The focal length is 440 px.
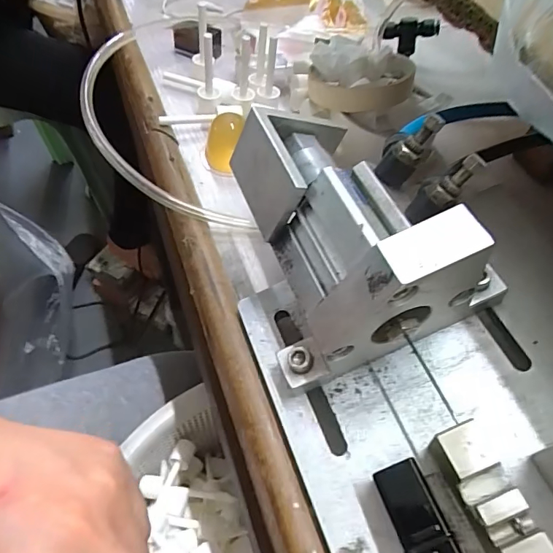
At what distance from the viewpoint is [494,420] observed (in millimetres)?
186

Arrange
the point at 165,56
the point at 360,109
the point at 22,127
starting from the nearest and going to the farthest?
1. the point at 360,109
2. the point at 165,56
3. the point at 22,127

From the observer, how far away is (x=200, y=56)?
374mm

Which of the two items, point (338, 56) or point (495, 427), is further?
point (338, 56)

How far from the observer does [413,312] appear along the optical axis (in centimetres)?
17.5

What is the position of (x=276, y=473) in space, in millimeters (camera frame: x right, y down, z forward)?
(0, 90, 199)

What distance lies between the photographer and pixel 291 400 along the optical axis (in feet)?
0.693

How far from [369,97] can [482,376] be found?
0.221 metres

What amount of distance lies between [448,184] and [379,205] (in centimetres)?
2.8

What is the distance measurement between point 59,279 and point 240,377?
0.638m

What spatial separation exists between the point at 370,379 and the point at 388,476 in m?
0.047

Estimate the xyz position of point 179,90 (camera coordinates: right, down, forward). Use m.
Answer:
(-0.086, -0.163, 0.383)

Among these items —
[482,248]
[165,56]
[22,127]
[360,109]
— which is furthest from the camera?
[22,127]

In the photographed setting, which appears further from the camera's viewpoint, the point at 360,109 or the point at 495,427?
the point at 360,109

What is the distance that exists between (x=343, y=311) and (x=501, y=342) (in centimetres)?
8.3

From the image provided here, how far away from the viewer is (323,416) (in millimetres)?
204

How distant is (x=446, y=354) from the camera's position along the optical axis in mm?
205

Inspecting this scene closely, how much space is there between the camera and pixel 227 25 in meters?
0.421

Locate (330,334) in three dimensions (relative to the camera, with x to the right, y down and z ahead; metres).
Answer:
(0.022, 0.024, 0.181)

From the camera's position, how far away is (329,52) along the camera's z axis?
34.2cm

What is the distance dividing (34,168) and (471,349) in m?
1.574

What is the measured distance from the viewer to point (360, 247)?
17.1 centimetres
